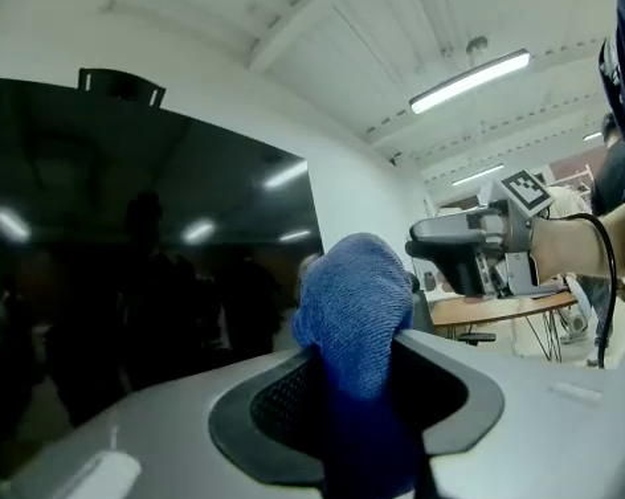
front-most of point (477,72), point (264,225)	Point (264,225)
depth of point (323,135)	168cm
camera-to-point (244,240) distance	49cm
point-to-point distance point (244,240)–point (470,122)	348cm
point (487,262) depth from viewpoint	19cm
depth of point (333,135)	180cm
3D dist point (323,135) to point (264,225)	151cm
